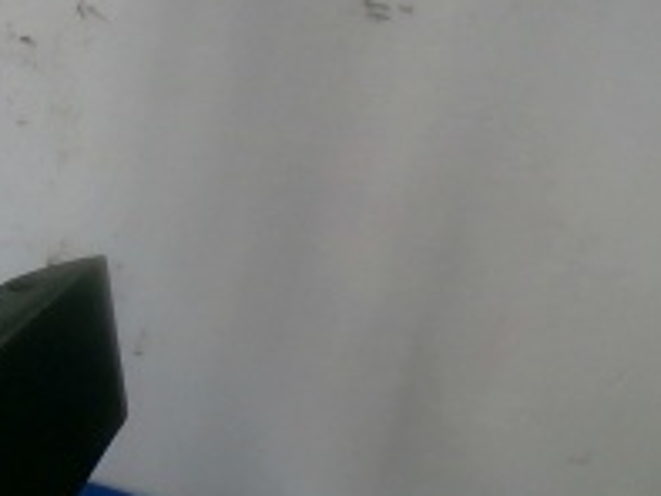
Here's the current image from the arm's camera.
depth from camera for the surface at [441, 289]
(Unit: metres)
0.244 m, roughly.
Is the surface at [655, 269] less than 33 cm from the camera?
Yes
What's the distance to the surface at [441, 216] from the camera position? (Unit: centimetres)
Depth: 24.0 cm.
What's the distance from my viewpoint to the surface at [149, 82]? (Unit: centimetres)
It's about 25.1 cm away.
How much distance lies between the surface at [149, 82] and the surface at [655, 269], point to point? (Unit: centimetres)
About 17.9 cm, straight-line.
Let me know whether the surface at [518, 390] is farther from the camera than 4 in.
Yes
